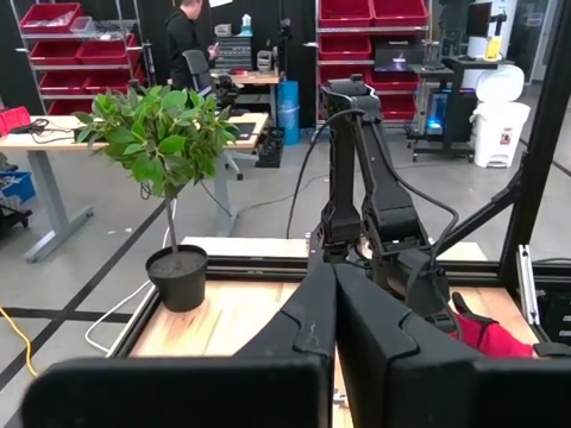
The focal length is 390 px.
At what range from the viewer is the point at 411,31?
4.317m

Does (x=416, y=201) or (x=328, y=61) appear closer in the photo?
(x=416, y=201)

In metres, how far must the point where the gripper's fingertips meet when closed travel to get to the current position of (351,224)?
0.676

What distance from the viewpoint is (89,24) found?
449.5cm

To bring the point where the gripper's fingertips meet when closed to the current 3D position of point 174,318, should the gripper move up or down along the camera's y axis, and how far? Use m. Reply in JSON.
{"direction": "down", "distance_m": 0.185}

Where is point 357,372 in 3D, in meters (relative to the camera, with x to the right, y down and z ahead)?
(0.014, 0.032, 0.076)

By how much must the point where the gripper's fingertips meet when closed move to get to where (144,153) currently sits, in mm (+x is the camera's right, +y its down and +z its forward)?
(-231, -113, 492)

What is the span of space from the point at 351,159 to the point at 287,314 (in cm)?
67.0

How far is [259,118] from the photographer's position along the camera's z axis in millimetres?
2504

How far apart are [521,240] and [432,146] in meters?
3.732

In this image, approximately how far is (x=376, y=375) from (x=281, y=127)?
463.9 cm

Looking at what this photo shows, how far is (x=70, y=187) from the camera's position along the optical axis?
3.624 m

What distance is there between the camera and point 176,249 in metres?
0.777

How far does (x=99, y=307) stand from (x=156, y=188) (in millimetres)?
1719

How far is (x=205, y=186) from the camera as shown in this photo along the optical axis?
3323 millimetres

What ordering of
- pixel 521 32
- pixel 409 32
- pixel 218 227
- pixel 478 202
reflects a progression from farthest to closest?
pixel 521 32, pixel 409 32, pixel 478 202, pixel 218 227

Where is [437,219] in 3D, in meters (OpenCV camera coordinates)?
(1.148, 0.040, 2.870)

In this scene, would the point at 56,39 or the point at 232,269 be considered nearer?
the point at 232,269

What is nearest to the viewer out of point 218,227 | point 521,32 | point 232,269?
point 232,269

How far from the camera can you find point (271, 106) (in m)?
4.503

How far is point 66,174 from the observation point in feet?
12.825

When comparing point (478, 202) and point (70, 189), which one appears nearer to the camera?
point (478, 202)

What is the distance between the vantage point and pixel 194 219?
2927 mm

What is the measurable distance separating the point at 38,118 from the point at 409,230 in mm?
2830

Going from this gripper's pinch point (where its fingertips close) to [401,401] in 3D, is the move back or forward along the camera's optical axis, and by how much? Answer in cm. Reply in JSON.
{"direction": "back", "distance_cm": 5.6}

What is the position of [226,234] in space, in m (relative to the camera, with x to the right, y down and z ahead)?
(-0.410, 0.146, 2.712)

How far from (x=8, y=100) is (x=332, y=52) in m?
4.030
